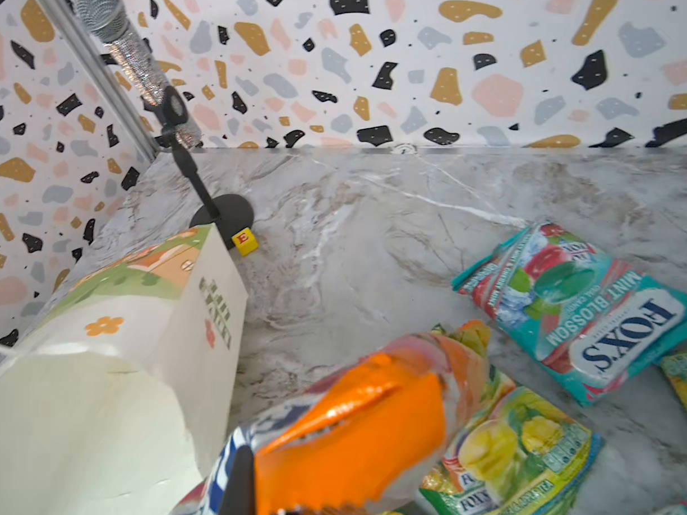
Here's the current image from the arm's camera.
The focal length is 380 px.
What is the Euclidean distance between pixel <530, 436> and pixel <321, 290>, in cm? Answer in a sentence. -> Measured in 3D, the distance from pixel <530, 436> to pixel <321, 290> is 24.4 centimetres.
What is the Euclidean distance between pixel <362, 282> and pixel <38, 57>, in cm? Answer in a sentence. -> Measured in 3D, the distance from pixel <362, 282> to pixel <38, 57> is 68.5 centimetres.
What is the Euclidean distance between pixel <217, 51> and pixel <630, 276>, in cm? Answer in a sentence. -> Measured in 3D, the distance from pixel <217, 51> to pixel <630, 276> is 60.1 centimetres.
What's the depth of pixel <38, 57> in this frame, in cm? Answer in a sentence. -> Seen from the camera, pixel <38, 57> lies at a depth of 57.2 centimetres.
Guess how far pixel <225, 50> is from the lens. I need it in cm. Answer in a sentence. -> The distance from the camera to pixel <225, 50> is 59.2 centimetres.
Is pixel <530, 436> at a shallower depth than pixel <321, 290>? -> yes
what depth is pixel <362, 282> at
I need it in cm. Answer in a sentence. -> The estimated depth of pixel <362, 282> from the camera is 48.4 centimetres.
